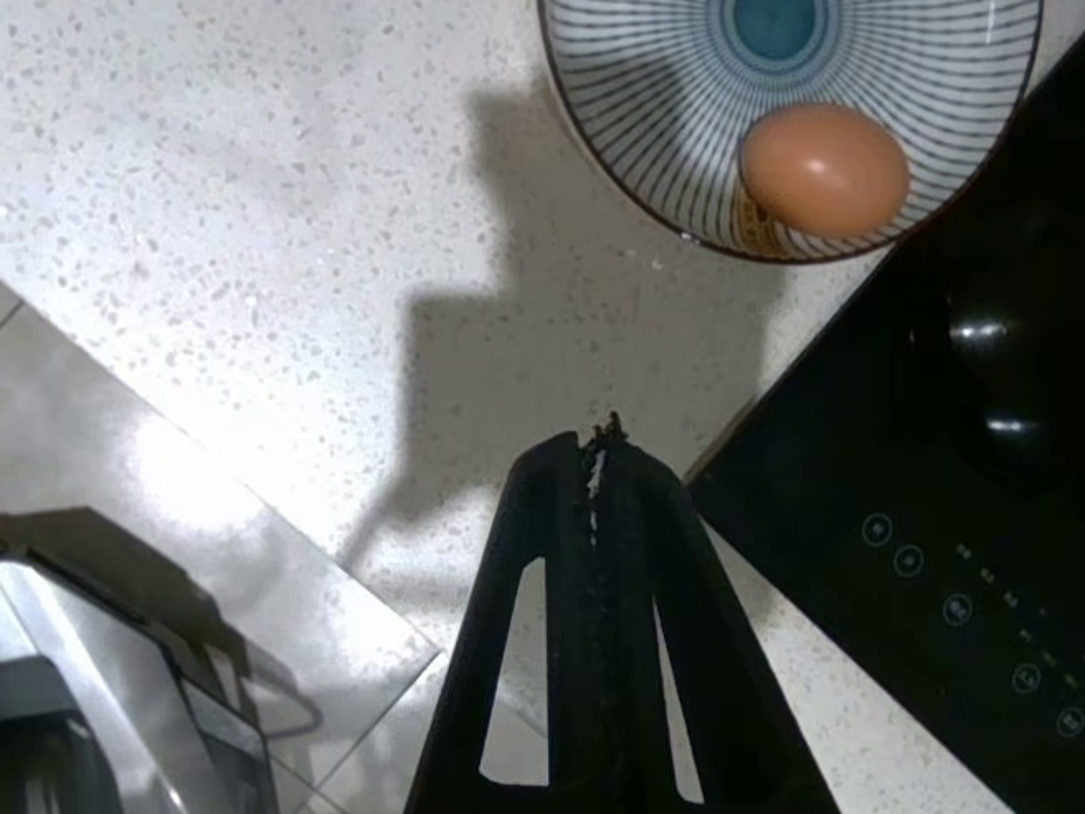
the egg seen at 821,162 breadth:
0.056 m.
